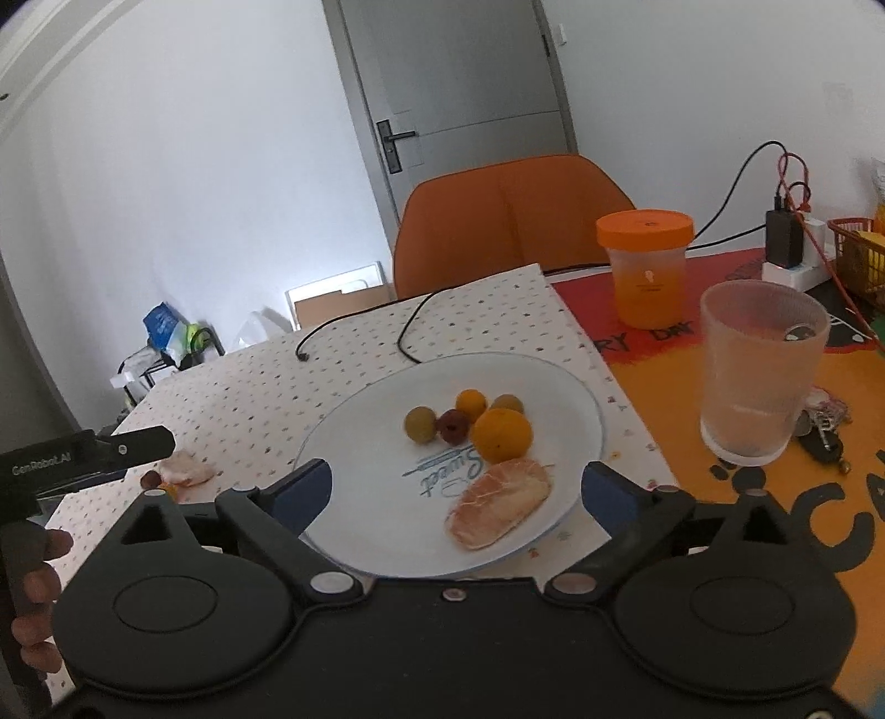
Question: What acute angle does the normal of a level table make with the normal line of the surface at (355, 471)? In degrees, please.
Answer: 35 deg

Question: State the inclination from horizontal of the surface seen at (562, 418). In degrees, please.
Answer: 38 deg

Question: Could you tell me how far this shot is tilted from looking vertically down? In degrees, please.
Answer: 61 deg

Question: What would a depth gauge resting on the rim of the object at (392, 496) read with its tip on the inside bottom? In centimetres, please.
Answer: 3 centimeters

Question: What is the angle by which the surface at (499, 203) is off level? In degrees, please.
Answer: 65 deg

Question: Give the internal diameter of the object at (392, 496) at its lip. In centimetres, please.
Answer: 19 centimeters

